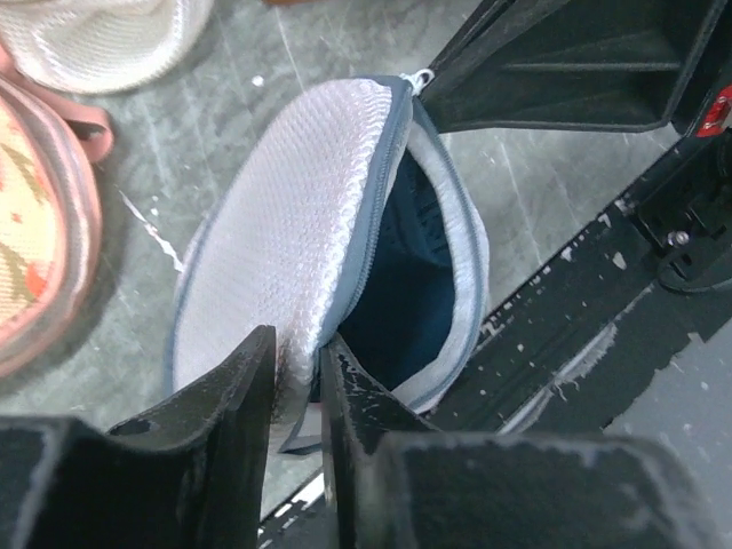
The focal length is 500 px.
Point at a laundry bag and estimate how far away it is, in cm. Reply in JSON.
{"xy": [93, 46], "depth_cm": 29.5}
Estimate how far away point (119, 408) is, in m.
0.302
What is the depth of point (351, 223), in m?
0.135
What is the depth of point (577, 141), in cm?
36.2
